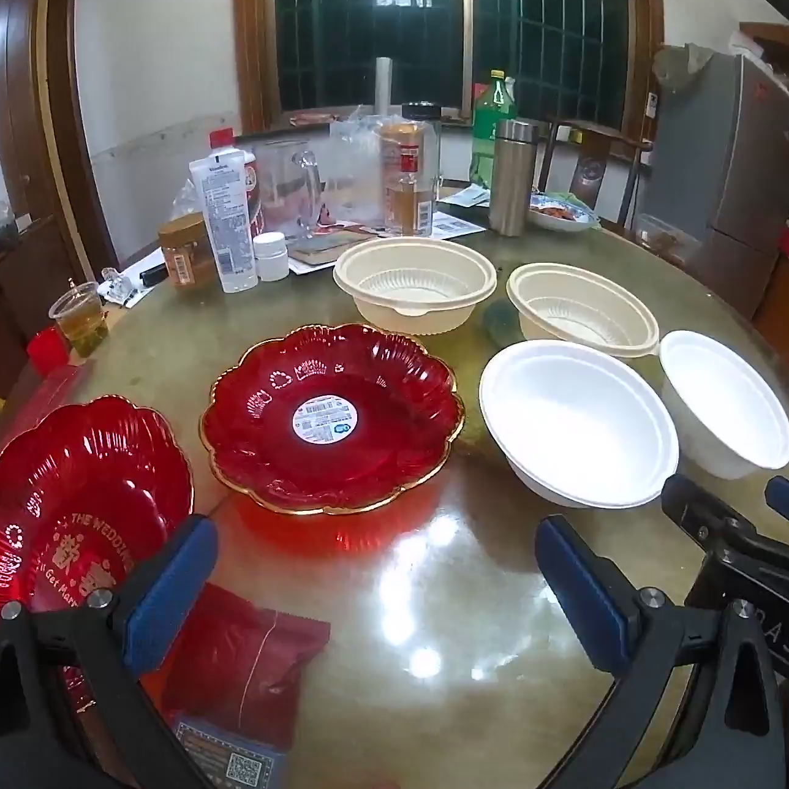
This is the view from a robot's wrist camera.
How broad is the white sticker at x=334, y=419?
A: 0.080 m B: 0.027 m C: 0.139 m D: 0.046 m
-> D: 0.046 m
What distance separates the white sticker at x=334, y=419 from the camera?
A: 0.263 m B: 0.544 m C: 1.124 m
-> A: 0.263 m
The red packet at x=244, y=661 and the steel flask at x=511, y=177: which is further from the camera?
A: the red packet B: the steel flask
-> B: the steel flask
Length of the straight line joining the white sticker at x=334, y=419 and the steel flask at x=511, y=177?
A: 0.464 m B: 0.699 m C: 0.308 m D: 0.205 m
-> A: 0.464 m
